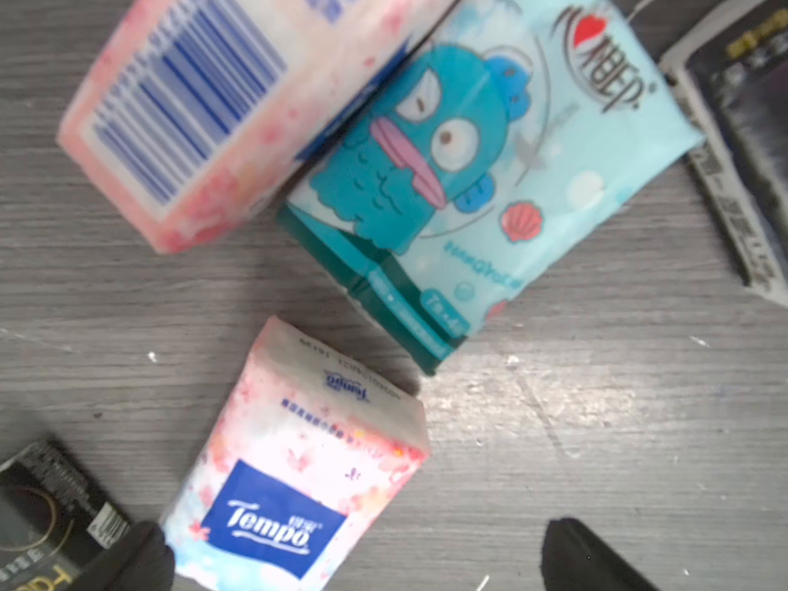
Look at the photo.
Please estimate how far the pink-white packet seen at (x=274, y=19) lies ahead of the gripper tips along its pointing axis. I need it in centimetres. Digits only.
0.9
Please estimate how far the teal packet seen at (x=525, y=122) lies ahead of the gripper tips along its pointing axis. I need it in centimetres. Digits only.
2.5
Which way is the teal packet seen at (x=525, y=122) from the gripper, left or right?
right
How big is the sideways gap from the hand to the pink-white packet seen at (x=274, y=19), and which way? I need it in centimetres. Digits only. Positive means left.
1.0
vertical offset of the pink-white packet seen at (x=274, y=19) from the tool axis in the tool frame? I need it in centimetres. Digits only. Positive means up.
9.4
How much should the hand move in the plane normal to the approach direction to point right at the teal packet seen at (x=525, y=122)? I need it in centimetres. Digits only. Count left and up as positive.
(-3.3, 7.9)
